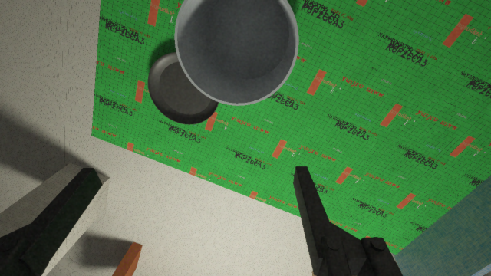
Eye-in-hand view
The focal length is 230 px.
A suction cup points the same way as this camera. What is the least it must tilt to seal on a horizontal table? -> about 29°
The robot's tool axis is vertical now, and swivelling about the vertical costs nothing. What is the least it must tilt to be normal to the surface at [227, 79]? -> about 88°
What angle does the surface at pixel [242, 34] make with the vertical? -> about 90°
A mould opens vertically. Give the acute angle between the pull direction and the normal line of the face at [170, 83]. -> about 0°
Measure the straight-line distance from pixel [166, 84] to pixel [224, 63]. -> about 16.1cm
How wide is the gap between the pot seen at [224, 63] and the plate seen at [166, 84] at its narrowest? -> about 0.9cm
